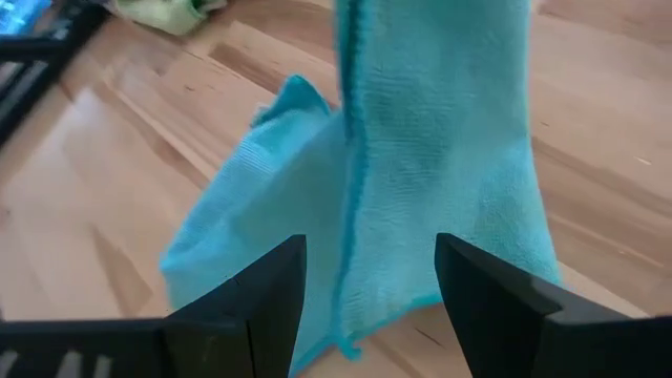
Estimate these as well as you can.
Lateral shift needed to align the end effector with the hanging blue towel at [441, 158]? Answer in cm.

Probably 4.0 cm right.

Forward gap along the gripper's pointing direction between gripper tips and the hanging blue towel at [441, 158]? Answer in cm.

7.3 cm more.

